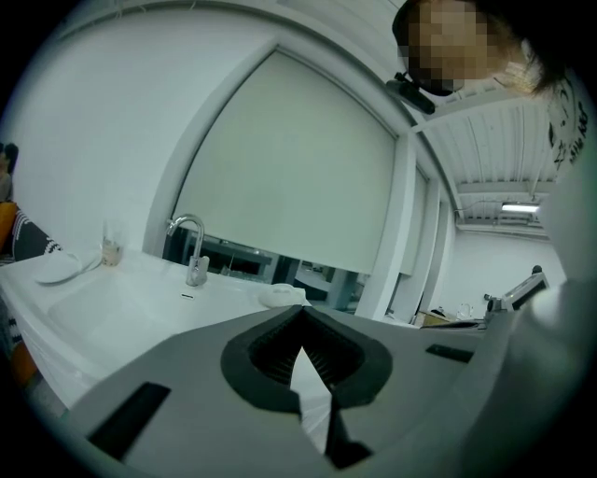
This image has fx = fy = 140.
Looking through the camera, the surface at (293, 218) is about 83cm away.
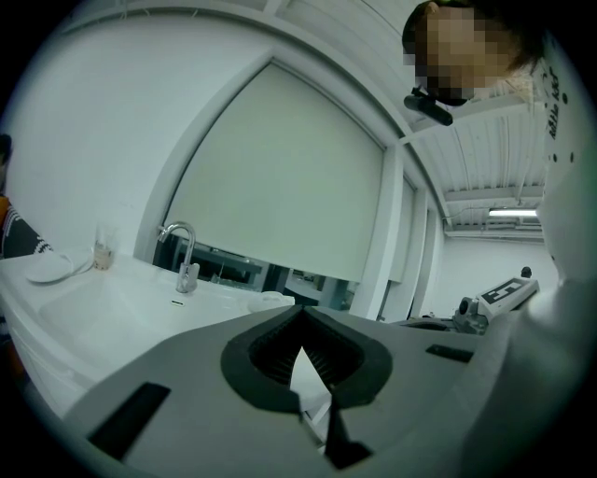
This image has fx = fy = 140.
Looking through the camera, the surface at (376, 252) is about 121cm away.
